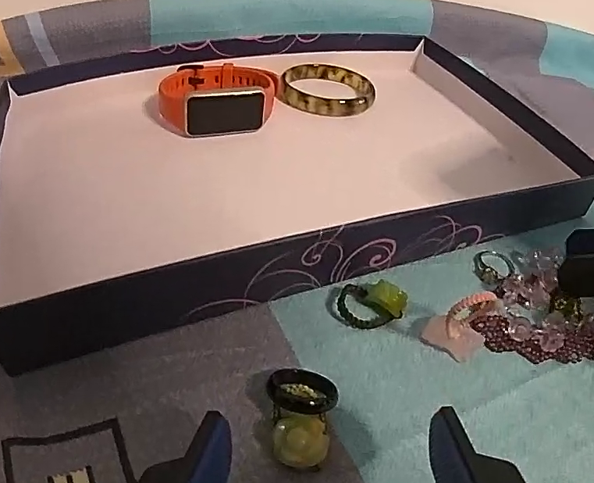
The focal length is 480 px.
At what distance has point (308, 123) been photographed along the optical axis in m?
0.269

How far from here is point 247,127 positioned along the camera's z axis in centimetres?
25.0

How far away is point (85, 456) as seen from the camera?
4.82 inches

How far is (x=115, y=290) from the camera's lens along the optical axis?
0.135m

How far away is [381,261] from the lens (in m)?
0.185

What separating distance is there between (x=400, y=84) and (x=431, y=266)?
18.5 cm

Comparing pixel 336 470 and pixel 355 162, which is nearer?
pixel 336 470

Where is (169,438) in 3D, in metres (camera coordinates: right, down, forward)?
(-0.039, 0.058, 0.132)

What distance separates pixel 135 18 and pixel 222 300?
0.856ft

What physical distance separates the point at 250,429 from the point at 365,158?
159 mm

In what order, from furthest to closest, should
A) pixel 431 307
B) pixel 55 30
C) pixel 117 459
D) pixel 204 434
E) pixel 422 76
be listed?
pixel 422 76 > pixel 55 30 > pixel 431 307 > pixel 117 459 > pixel 204 434

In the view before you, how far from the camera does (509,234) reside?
0.216m

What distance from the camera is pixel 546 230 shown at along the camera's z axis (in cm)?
22.8

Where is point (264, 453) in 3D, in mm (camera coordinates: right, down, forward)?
(-10, 62, 132)

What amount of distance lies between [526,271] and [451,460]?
13.7 centimetres

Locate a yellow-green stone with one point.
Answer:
(299, 420)

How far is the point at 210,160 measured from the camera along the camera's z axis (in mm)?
233

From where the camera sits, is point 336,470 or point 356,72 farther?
point 356,72

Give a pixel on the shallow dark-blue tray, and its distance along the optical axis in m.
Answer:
(247, 295), 0.164 m
